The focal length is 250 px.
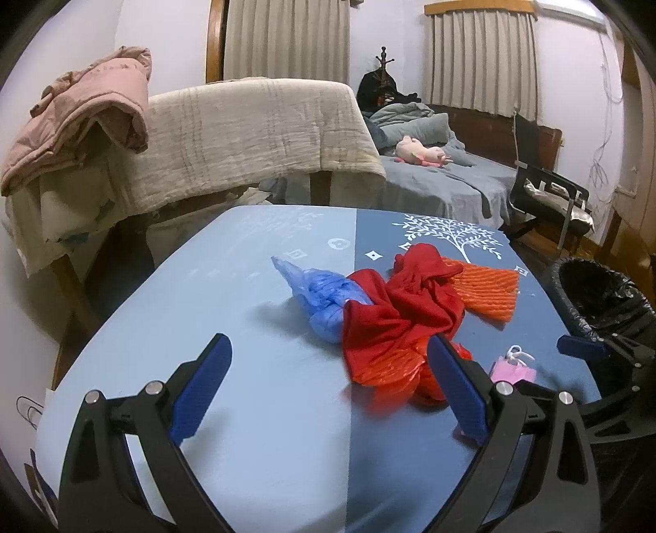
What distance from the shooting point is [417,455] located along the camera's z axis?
0.419 feet

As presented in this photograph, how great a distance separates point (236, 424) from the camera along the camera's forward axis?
0.481ft

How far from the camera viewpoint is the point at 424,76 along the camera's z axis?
244.7cm

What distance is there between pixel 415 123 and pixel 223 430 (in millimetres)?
1894

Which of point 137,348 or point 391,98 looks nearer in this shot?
point 137,348

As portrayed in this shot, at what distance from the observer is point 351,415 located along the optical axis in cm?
15.7

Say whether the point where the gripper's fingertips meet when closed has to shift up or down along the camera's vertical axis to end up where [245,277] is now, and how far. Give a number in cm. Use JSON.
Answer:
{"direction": "up", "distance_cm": 2.5}

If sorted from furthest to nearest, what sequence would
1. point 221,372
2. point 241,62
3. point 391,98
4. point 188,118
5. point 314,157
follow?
point 391,98 > point 241,62 > point 314,157 > point 188,118 > point 221,372

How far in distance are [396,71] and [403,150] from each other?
2431 mm

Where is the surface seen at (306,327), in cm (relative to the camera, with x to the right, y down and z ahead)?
(-2.2, 5.5, 23.2)

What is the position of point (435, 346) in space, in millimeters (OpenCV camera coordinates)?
(47, 35, 102)

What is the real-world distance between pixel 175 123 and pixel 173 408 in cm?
59.5

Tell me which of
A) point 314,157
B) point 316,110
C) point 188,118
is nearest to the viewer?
point 188,118

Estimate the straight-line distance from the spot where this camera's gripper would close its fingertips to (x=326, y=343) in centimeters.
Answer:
9.1

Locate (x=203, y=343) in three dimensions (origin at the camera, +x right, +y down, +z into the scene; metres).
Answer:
(-0.118, 0.070, 0.208)

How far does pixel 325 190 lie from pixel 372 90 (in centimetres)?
267.1

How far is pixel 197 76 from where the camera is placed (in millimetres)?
1607

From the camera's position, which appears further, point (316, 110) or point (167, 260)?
point (316, 110)

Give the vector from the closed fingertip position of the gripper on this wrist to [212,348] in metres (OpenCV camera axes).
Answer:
(-0.049, -0.002, -0.037)

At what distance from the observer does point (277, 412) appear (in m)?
0.16

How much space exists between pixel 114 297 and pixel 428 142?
2.17m

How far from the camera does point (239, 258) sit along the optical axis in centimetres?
33.4

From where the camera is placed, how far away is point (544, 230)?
5.642 feet

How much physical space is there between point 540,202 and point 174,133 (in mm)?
1619

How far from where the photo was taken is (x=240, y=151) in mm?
534

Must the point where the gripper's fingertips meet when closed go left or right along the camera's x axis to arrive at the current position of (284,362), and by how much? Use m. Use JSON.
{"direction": "left", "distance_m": 0.038}
